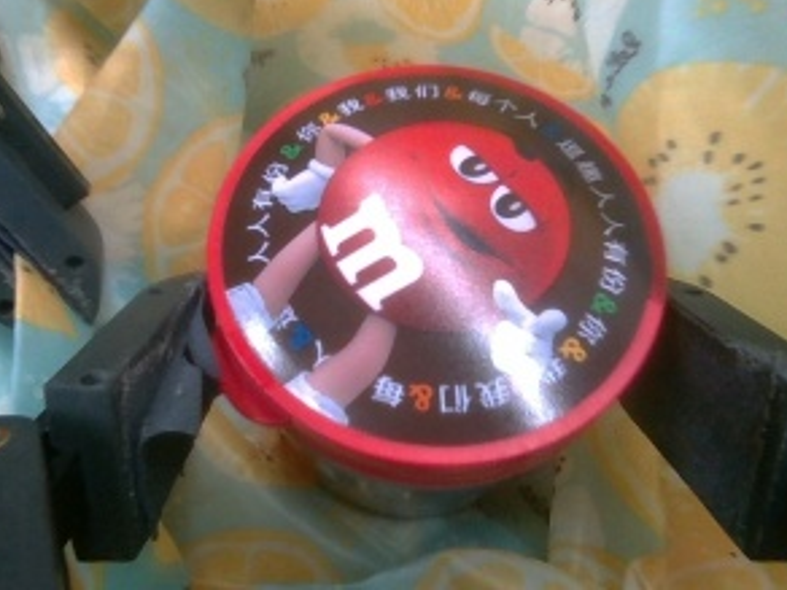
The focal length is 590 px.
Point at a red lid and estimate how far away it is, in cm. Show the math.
Pixel: (437, 265)
Edge pixels: (232, 173), (634, 374)
Apparent size = sqrt((634 - 232)^2 + (374 - 173)^2) = 449 px
Actual size: about 6.1 cm
Depth = focal length * actual size / apparent size = 590 * 6.1 / 449 = 8.0 cm
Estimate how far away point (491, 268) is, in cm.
7.6
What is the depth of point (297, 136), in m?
0.089
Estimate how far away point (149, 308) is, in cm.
7.5
